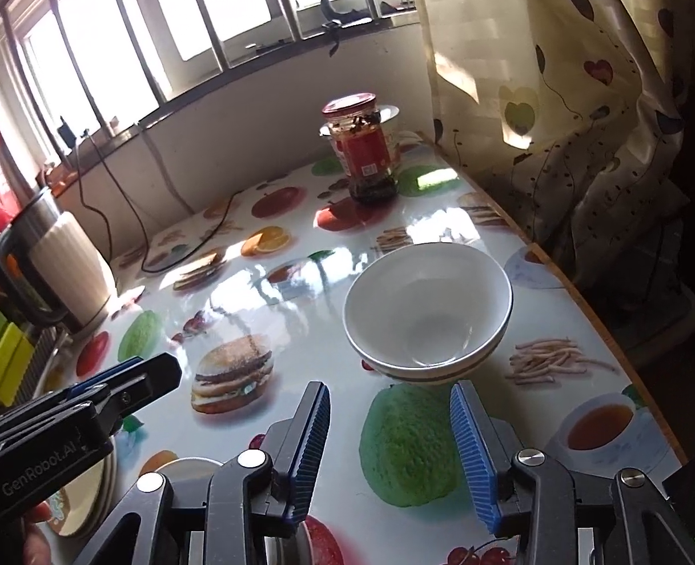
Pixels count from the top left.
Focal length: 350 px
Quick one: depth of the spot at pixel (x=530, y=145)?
Approximately 17.0 in.
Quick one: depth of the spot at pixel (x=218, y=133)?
Approximately 23.1 in.
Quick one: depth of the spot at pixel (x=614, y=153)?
Approximately 14.8 in.
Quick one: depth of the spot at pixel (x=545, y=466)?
Approximately 2.5 in.
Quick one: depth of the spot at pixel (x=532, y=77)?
Approximately 14.2 in.
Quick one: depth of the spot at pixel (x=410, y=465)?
Approximately 7.9 in.
